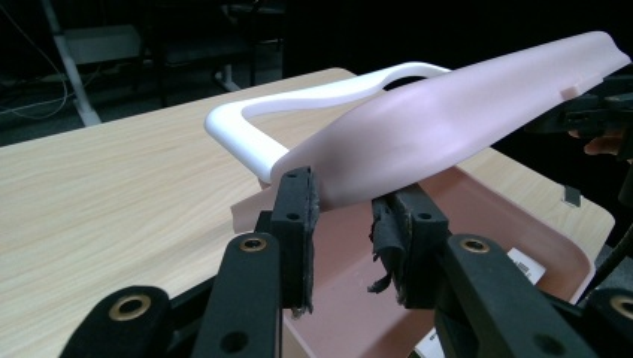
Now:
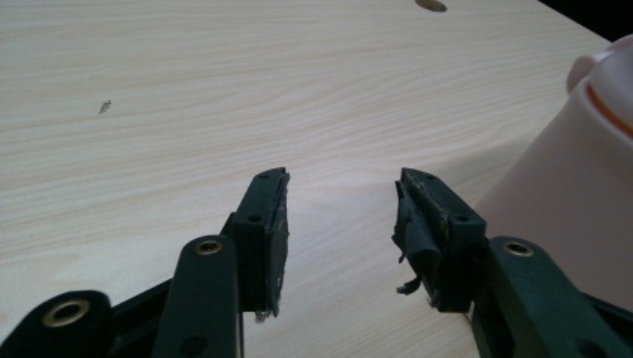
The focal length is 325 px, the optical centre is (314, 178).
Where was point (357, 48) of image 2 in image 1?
[210, 164]
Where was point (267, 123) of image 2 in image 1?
[128, 256]
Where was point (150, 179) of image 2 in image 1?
[18, 339]
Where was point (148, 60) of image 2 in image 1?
[19, 223]
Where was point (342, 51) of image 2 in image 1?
[197, 170]
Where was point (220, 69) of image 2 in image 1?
[87, 216]
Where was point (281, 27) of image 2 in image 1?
[144, 160]
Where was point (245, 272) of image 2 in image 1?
on the gripper
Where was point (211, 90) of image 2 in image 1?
[78, 238]
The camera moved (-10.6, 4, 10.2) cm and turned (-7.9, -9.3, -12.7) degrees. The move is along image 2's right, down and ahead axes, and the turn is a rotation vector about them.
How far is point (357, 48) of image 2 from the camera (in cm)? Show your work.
Match in image 1: (210, 164)
Lens distortion: small
Corrected for the turn = (210, 164) rotated by (7.9, 9.3, 12.7) degrees = (274, 104)
Shift in x = 274 - 357 = -83 px
Pixels from centre = 274 - 314 = -40 px
Depth = (focal length · move right - pixels from centre · move ahead) / shift = (325 · (-10.6) - (-40) · 10.2) / (-83) = (-3445 - (-408)) / (-83) = -3037 / (-83) = 36.6 cm
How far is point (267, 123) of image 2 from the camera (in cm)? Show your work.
Match in image 1: (128, 256)
Lens distortion: small
Corrected for the turn = (128, 256) rotated by (7.9, 9.3, 12.7) degrees = (188, 173)
Shift in x = 188 - 267 = -79 px
Pixels from centre = 188 - 314 = -126 px
Depth = (focal length · move right - pixels from centre · move ahead) / shift = (325 · (-10.6) - (-126) · 10.2) / (-79) = (-3445 - (-1285.2)) / (-79) = -2159.8 / (-79) = 27.3 cm
